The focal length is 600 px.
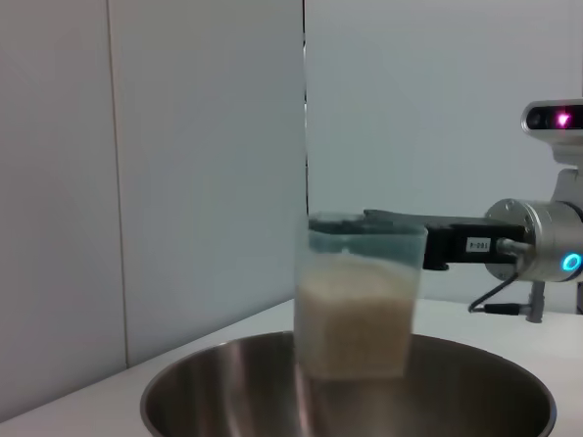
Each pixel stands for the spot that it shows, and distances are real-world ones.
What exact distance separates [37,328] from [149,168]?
20.7cm

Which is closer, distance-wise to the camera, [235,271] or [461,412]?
[461,412]

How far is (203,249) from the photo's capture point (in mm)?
747

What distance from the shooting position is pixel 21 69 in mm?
523

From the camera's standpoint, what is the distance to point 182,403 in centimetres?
35.1

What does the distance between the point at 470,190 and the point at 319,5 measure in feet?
1.21

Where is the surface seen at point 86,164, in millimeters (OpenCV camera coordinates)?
(-200, -53, 588)

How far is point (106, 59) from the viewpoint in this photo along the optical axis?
60.4cm

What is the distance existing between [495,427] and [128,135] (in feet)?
1.51

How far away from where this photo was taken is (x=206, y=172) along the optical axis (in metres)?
0.75

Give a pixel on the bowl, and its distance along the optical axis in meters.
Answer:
(212,400), 0.375 meters

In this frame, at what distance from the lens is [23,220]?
0.53m

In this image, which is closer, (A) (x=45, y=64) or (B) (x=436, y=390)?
(B) (x=436, y=390)

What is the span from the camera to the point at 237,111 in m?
0.80

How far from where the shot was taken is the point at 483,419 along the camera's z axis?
0.35 m

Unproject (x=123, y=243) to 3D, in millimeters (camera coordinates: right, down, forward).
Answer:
(-177, 26, 633)

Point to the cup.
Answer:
(358, 295)

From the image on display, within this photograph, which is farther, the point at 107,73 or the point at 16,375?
the point at 107,73

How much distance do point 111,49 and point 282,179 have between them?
35.7 cm
